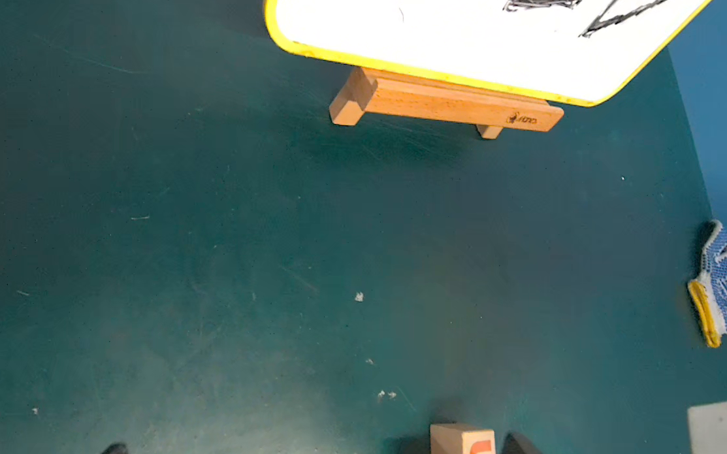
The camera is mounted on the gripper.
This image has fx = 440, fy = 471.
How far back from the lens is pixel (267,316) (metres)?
approximately 0.247 metres
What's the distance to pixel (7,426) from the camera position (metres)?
approximately 0.172 metres
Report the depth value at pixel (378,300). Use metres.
approximately 0.296 metres
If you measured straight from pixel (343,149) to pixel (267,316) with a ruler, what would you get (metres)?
approximately 0.114 metres
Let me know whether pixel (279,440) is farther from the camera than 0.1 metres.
yes
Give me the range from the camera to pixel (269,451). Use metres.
approximately 0.238 metres
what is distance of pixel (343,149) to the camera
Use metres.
approximately 0.295 metres
